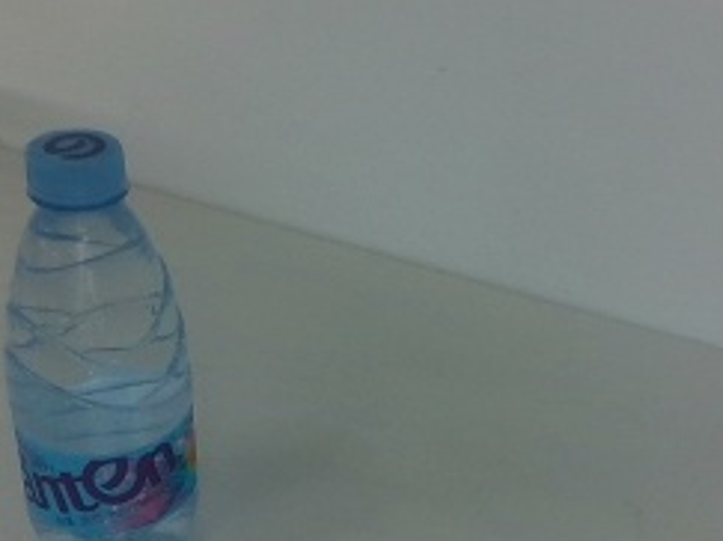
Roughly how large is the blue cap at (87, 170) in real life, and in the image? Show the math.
Physical size: about 3.0 cm
Opposite edges: (28, 170), (123, 170)
Apparent size = 123 - 28 = 95 px
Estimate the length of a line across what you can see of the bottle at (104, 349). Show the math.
Physical size: about 5.9 cm
Opposite edges: (7, 361), (181, 341)
Apparent size = sqrt((181 - 7)^2 + (361 - 341)^2) = 175 px
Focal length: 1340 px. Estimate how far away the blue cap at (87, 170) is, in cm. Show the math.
Distance from the camera = focal length * physical size / apparent size = 1340 * 3.0 / 95 = 42.3 cm
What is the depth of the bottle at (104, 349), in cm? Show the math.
Distance from the camera = focal length * physical size / apparent size = 1340 * 5.9 / 175 = 45.2 cm
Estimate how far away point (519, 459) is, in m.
0.569
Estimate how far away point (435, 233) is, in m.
0.692
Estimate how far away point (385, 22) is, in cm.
64.4
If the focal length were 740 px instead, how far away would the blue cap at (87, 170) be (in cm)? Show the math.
Distance from the camera = focal length * physical size / apparent size = 740 * 3.0 / 95 = 23.4 cm
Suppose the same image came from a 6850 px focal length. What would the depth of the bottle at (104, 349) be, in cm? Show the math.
Distance from the camera = focal length * physical size / apparent size = 6850 * 5.9 / 175 = 230.9 cm
